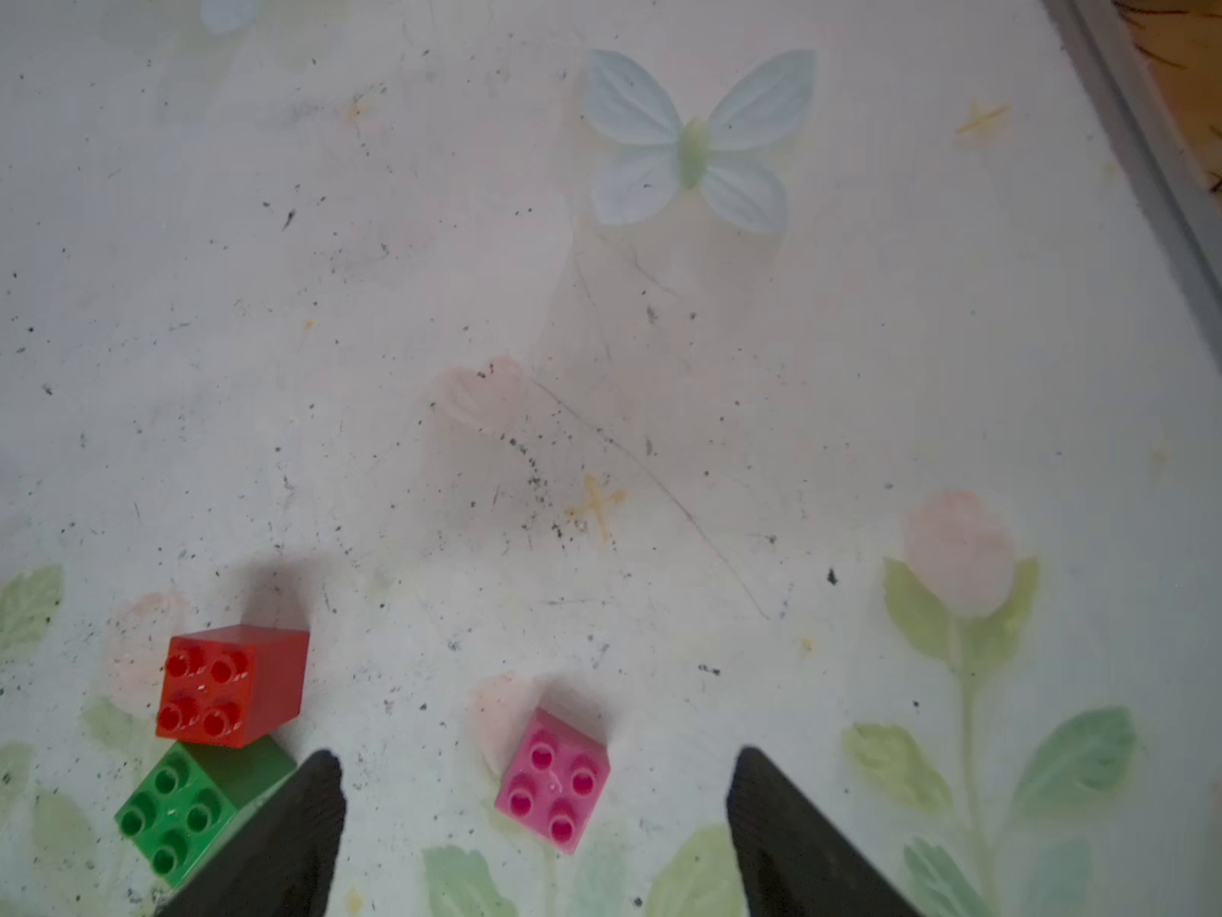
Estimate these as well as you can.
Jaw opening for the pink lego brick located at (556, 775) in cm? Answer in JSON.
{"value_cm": 3.2}
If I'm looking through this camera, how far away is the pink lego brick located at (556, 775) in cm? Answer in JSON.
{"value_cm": 18.5}
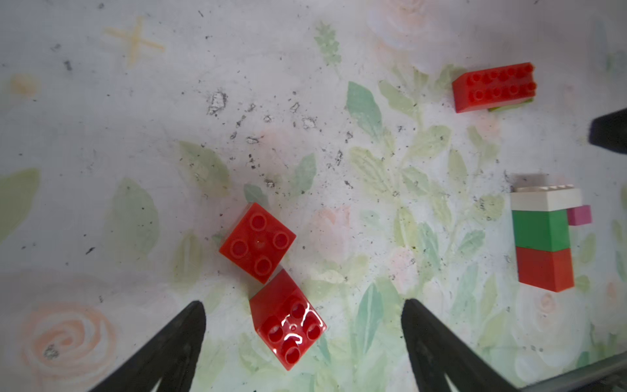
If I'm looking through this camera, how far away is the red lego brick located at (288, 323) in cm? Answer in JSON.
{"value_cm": 12.7}
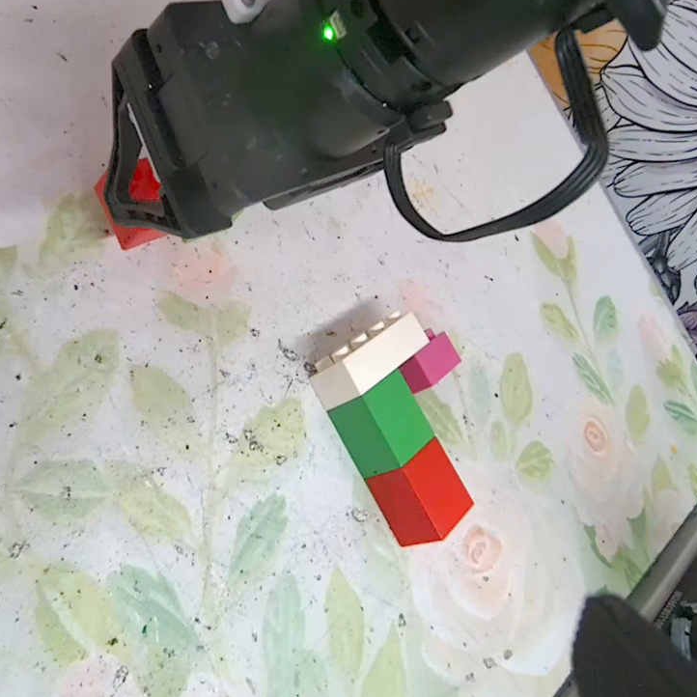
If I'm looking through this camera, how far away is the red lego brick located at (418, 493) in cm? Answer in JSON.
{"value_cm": 32.4}
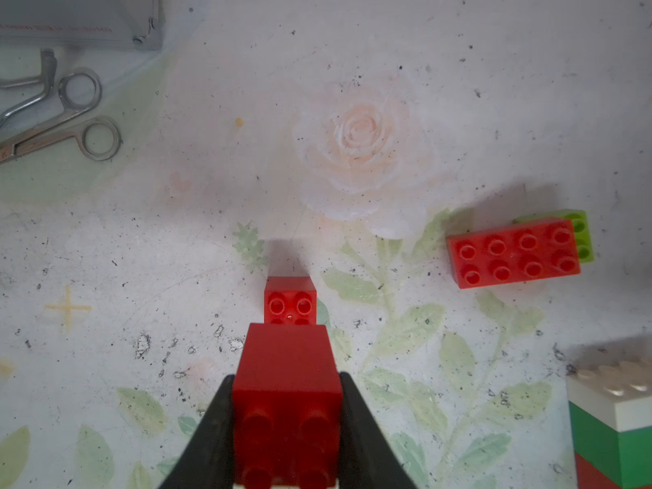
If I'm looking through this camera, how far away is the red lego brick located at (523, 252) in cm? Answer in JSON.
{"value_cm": 17.3}
